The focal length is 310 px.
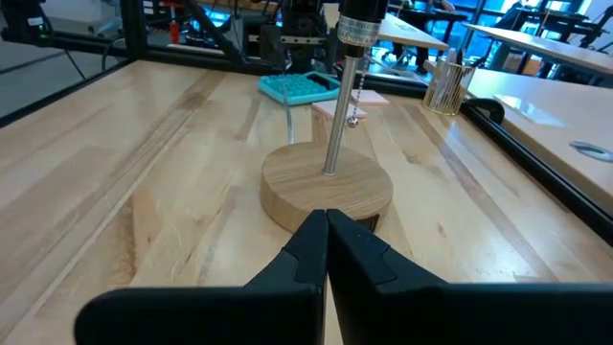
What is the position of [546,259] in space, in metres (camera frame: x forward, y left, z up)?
(0.322, -0.254, -0.090)

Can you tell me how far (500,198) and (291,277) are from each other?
43.9cm

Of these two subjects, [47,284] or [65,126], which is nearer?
[47,284]

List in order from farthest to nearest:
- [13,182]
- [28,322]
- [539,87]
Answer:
[539,87]
[13,182]
[28,322]

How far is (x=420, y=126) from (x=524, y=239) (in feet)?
0.965

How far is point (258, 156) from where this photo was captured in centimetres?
41.5

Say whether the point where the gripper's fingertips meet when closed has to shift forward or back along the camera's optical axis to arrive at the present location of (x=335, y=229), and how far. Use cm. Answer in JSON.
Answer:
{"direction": "back", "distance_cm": 2.2}

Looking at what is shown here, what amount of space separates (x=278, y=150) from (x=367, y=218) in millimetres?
134

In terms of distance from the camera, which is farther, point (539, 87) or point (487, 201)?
point (539, 87)

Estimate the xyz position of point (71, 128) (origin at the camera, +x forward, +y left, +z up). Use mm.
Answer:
(412, 314, 59)

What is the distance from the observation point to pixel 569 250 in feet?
1.112

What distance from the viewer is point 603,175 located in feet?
1.656

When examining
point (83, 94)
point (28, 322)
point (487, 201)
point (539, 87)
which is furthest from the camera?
point (539, 87)

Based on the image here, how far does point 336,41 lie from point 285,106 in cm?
14.7

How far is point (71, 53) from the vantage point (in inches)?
27.91

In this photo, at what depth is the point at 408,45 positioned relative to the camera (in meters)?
1.830

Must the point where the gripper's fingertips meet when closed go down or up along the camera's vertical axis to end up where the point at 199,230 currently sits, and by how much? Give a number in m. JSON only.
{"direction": "down", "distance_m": 0.035}

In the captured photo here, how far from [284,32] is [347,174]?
288mm

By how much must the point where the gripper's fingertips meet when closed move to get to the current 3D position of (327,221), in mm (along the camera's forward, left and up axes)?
(-17, 4, 4)

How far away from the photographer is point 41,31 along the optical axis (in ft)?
2.250

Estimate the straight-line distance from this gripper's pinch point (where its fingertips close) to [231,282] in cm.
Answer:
17.1

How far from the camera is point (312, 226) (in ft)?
0.291

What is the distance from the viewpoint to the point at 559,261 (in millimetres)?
323

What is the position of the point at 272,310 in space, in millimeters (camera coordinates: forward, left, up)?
(35, 4, -15)

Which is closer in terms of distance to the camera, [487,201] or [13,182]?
[13,182]

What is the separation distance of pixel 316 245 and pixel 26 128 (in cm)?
49.0

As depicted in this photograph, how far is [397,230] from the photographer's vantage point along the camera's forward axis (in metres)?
0.328
